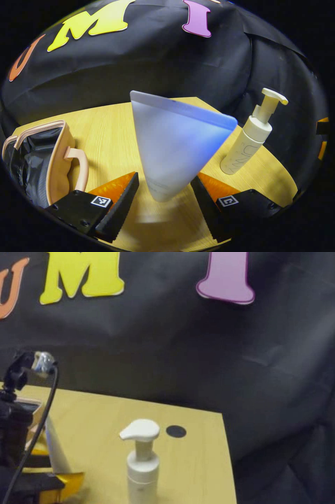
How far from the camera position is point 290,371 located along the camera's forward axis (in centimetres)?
62.0

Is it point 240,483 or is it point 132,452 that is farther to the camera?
point 240,483

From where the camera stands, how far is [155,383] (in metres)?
0.692

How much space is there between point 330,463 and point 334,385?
307mm

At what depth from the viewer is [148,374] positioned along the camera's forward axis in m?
0.685

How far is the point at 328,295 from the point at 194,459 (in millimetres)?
704

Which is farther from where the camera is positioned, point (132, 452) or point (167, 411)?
point (167, 411)

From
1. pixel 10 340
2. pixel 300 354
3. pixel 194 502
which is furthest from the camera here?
pixel 10 340

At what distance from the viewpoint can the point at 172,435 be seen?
1.828 ft

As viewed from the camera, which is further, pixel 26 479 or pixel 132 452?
pixel 132 452

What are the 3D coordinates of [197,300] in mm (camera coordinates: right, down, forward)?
(80, -243, 572)

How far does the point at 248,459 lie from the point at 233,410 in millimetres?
259

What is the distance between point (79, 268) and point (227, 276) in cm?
44.5

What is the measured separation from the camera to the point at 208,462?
466 millimetres

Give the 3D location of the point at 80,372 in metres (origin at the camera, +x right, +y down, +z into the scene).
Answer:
(-0.292, -0.031, 0.713)

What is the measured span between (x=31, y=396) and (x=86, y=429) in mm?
339

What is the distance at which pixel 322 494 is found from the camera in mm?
522

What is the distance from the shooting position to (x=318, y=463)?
59.7 centimetres

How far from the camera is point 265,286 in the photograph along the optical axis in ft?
1.773

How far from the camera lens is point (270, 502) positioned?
752 mm

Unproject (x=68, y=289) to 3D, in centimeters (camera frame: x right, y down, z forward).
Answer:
(-31.7, -34.8, 62.1)

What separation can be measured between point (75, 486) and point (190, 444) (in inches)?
13.05

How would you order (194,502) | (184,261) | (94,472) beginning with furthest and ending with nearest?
(184,261)
(94,472)
(194,502)
